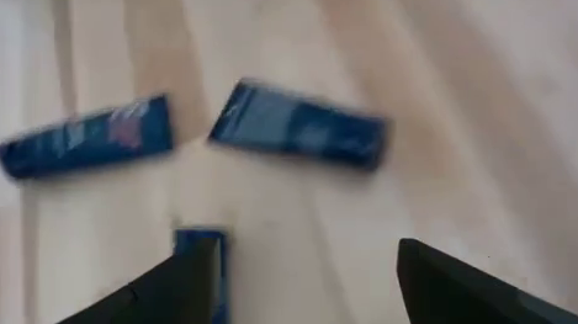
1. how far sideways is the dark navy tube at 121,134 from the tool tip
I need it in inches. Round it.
About 4 in left, I think.
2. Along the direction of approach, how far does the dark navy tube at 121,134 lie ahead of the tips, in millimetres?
The dark navy tube at 121,134: 144 mm.
